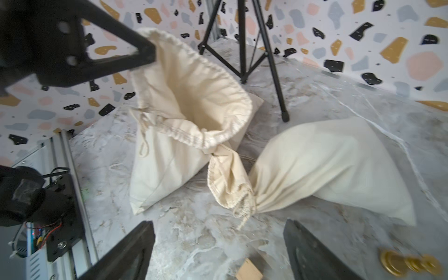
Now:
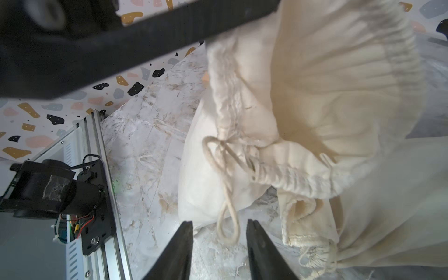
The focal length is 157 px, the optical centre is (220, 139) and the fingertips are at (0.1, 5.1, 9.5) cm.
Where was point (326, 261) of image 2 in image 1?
[249, 207]
